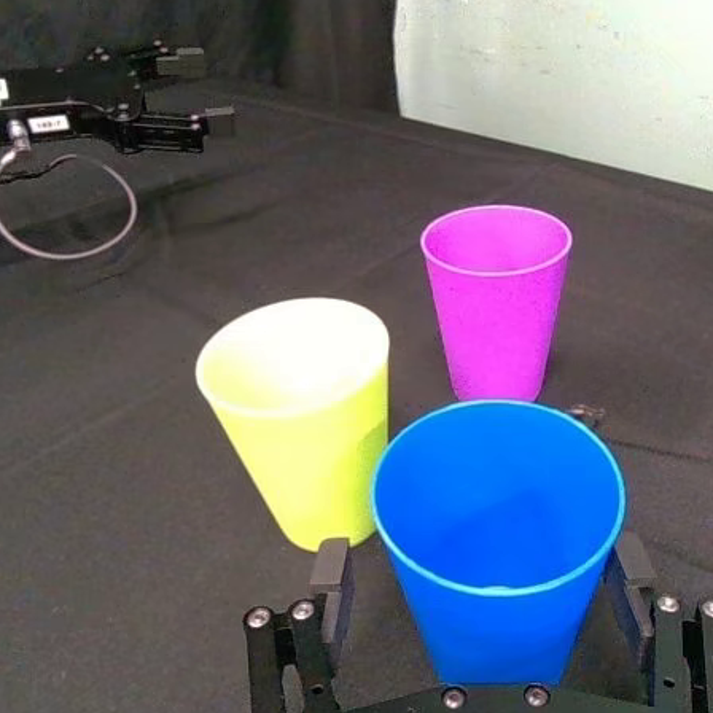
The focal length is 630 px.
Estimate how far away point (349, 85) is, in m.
0.923
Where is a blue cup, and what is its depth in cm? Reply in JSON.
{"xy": [498, 494], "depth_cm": 19.8}
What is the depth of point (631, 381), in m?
0.310
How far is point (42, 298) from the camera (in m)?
0.408
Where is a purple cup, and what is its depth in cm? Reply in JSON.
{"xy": [498, 255], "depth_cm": 30.2}
